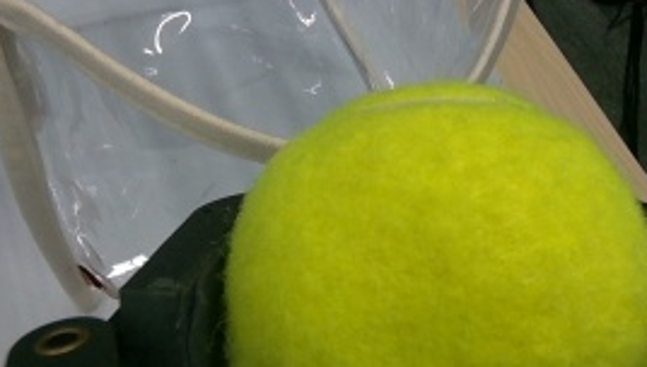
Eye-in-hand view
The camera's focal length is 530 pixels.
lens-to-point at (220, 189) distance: 13.9 inches
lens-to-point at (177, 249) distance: 3.1 inches
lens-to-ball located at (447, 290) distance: 2.3 inches
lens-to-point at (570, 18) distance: 55.6 inches
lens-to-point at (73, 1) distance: 15.8 inches
